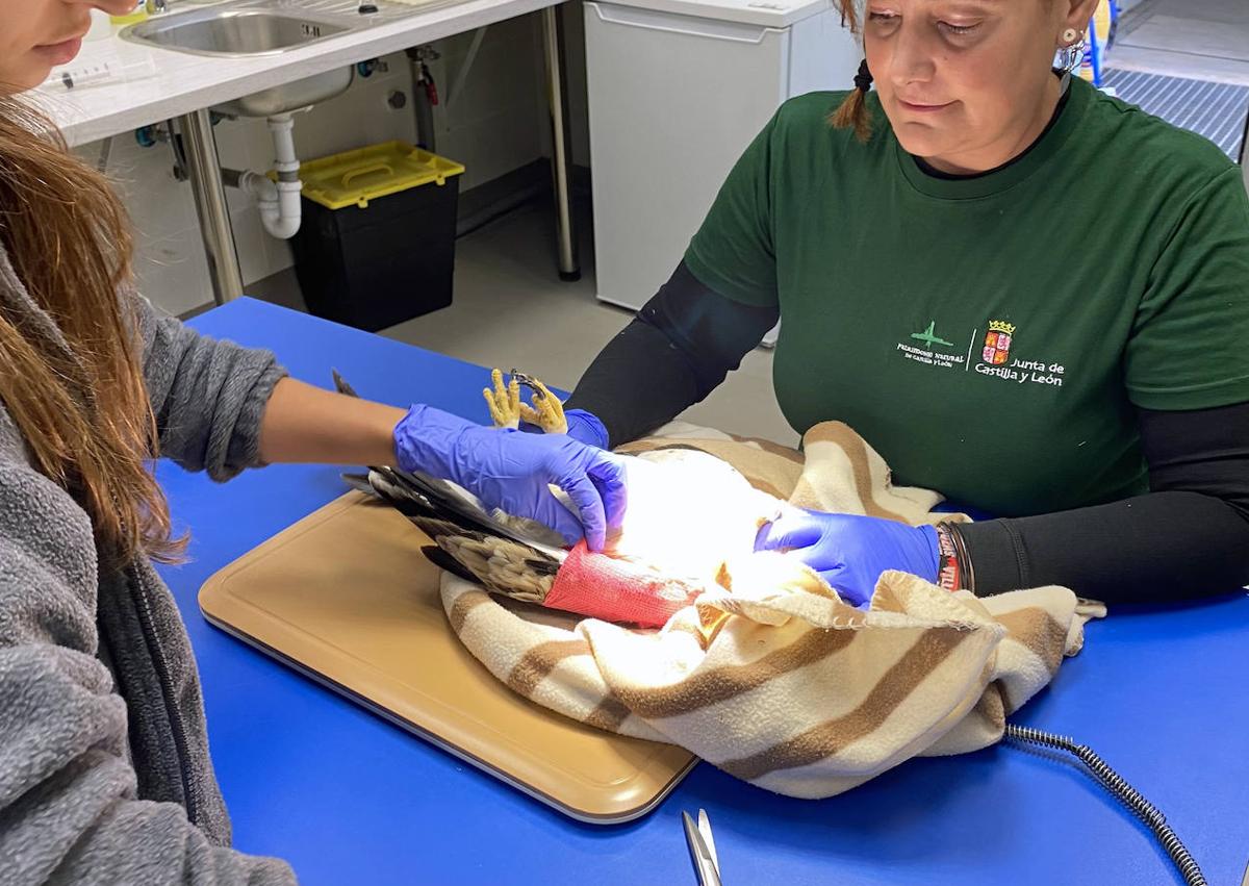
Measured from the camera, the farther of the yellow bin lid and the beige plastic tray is the yellow bin lid.
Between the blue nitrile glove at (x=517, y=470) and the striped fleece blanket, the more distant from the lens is the blue nitrile glove.
